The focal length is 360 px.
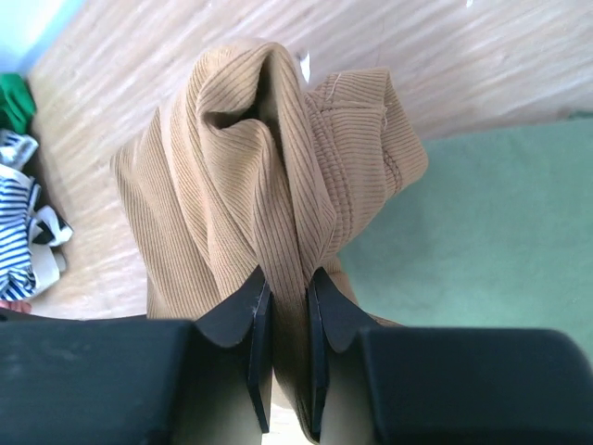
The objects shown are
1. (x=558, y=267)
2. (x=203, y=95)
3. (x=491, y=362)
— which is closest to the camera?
(x=491, y=362)

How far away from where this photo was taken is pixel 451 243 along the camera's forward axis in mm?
216

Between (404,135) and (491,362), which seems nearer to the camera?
(491,362)

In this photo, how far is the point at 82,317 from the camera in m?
0.556

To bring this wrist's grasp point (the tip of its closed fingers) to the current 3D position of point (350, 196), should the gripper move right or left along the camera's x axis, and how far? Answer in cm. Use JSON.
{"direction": "right", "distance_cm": 2.2}

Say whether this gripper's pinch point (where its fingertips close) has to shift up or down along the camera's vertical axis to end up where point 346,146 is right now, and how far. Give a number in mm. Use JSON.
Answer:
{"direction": "up", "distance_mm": 46}

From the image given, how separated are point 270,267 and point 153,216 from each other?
101 mm

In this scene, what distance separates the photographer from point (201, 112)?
0.122 meters

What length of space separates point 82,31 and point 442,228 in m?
0.443

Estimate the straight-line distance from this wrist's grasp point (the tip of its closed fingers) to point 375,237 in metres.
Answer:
0.108

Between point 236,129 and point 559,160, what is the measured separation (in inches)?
6.58

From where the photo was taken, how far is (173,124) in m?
0.156

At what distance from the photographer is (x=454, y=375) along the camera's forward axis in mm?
32

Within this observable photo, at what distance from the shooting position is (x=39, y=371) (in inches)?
1.25

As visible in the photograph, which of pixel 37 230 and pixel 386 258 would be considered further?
pixel 37 230

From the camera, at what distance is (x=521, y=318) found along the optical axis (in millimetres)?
200

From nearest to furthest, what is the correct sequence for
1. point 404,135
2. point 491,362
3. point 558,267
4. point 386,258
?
point 491,362
point 404,135
point 558,267
point 386,258

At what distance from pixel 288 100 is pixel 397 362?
9.7 cm

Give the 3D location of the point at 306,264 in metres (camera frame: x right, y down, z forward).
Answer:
(0.002, 0.013, 0.109)

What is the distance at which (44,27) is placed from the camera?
0.437m

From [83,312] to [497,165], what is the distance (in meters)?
0.588

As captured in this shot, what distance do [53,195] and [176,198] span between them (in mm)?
462

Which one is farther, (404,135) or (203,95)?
(404,135)

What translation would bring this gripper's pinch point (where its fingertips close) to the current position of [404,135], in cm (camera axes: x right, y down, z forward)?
(5.0, -5.6, 1.0)

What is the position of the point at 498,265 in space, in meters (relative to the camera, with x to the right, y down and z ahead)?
(0.113, 0.025, 0.204)

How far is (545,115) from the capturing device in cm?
20.6

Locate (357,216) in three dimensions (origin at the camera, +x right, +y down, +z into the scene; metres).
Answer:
(0.022, -0.002, 0.133)
